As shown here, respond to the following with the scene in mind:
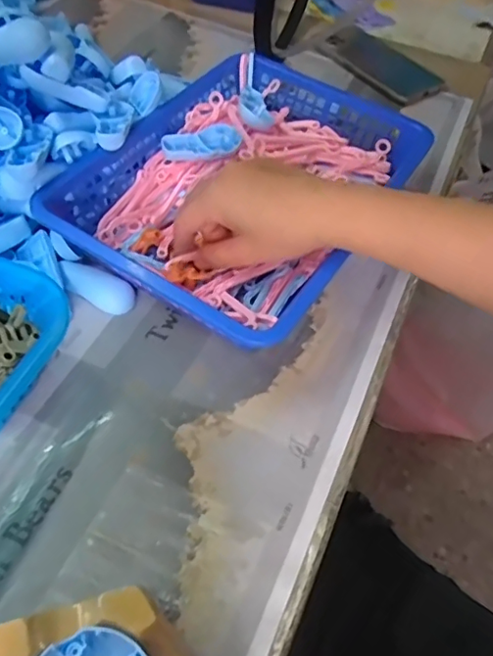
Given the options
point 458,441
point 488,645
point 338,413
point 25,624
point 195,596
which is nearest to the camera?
point 25,624

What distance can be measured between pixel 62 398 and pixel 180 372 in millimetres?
82

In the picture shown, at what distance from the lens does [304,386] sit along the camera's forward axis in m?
0.392

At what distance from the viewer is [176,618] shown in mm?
301

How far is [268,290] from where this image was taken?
42.5cm

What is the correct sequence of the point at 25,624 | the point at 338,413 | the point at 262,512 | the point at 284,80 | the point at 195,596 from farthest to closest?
the point at 284,80
the point at 338,413
the point at 262,512
the point at 195,596
the point at 25,624

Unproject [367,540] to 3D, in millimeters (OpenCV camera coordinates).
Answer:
(102, 180, 465)

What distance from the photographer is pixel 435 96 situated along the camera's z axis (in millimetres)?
632

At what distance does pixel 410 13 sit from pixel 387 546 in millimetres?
706

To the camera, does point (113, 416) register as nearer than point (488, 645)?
Yes

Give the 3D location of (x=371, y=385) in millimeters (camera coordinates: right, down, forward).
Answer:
(91, 42, 400)

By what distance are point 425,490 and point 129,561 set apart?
2.937 feet

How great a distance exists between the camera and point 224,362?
1.293 ft

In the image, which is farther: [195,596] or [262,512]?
[262,512]

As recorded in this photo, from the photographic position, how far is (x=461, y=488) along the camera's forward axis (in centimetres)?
108.4

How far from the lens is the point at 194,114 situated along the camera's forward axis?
495 mm

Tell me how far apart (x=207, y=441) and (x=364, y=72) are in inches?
19.58

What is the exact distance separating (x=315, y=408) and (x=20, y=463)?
195mm

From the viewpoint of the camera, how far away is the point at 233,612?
0.999 feet

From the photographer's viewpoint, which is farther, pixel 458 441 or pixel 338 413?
pixel 458 441

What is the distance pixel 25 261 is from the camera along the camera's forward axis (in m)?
0.425

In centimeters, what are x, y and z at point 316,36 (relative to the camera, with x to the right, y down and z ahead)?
(9.0, -37.8, 70.3)

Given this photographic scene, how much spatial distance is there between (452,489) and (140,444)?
902mm
